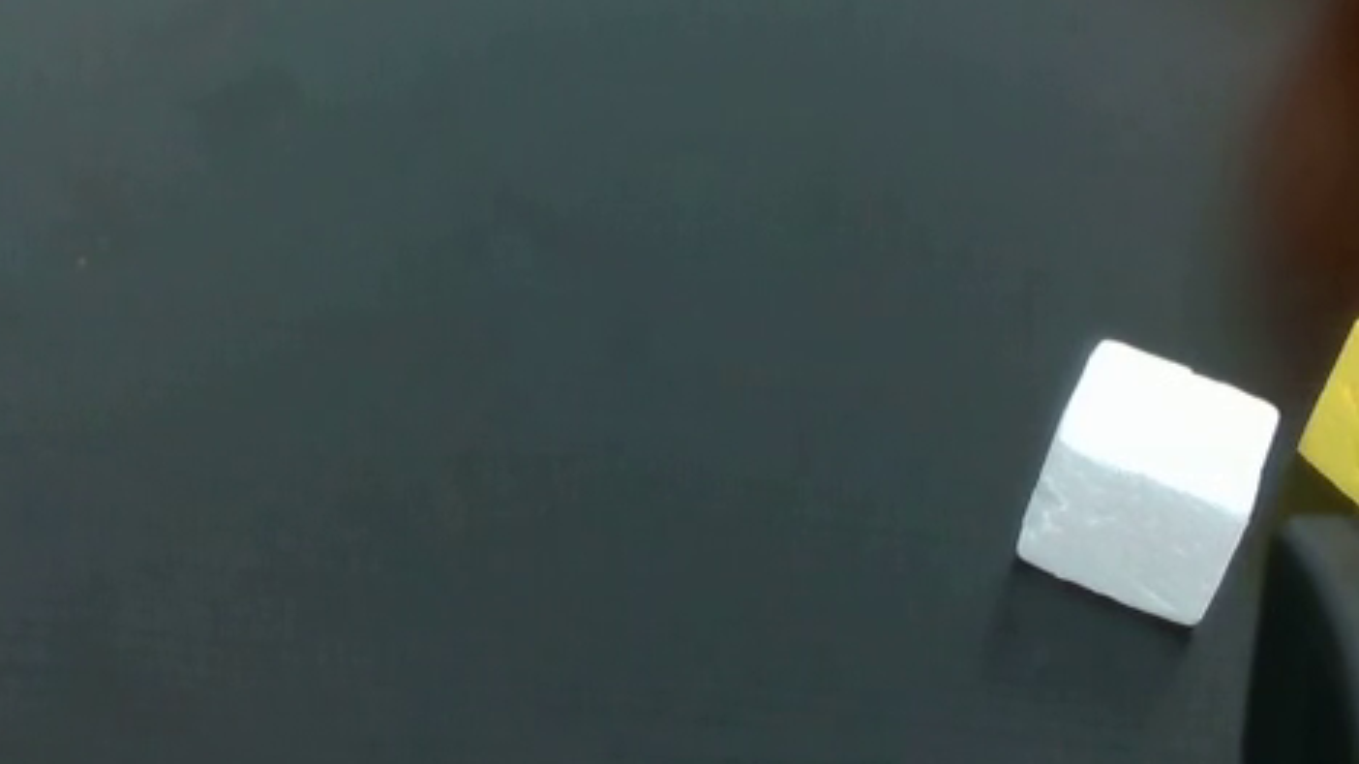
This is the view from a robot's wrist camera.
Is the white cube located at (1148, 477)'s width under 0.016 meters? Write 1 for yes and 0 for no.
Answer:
0
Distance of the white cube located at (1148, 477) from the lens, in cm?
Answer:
31.9 centimeters
